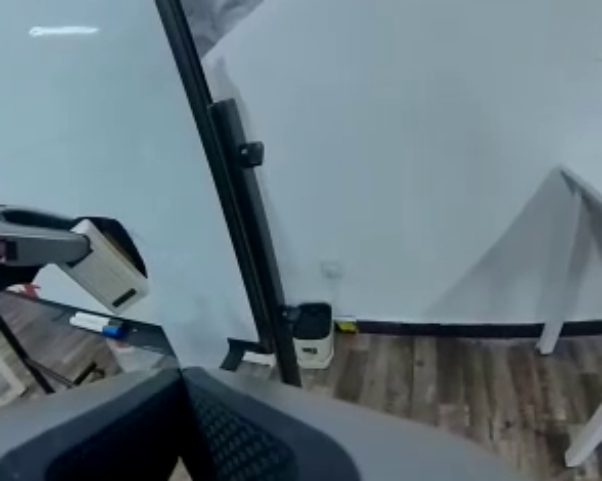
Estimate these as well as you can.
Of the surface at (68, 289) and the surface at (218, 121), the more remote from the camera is the surface at (68, 289).
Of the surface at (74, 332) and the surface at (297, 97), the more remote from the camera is the surface at (74, 332).
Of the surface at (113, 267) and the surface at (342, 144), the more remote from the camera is the surface at (342, 144).
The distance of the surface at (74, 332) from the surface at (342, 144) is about 202.9 centimetres.
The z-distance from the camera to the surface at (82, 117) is 30.2 centimetres.
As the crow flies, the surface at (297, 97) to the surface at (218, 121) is 90.0 centimetres.
